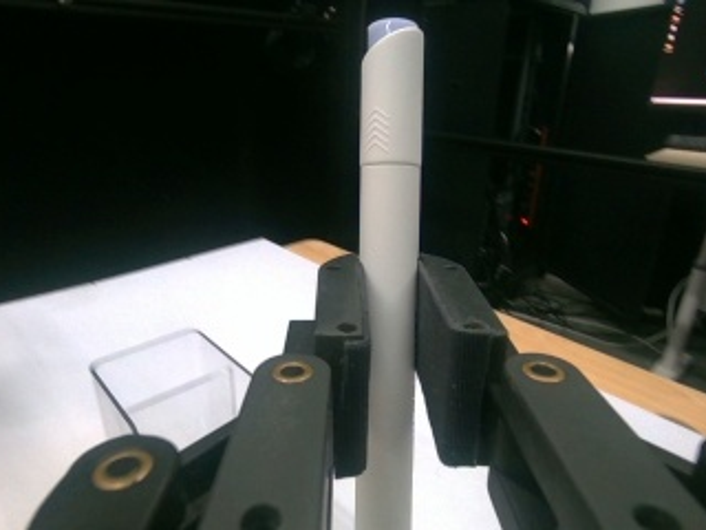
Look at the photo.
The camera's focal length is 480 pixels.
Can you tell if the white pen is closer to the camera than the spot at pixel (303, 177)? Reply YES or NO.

YES.

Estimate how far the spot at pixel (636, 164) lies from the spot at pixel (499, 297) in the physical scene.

122.7 centimeters.

